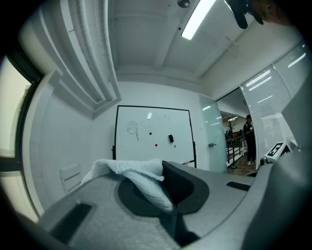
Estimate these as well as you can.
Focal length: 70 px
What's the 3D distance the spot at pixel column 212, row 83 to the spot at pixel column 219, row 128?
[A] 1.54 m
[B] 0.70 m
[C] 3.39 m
A
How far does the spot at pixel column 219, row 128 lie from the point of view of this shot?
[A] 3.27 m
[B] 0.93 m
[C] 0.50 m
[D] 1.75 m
D
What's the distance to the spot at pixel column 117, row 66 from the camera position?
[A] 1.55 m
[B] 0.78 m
A
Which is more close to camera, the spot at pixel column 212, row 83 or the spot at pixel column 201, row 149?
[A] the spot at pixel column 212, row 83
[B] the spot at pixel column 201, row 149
B
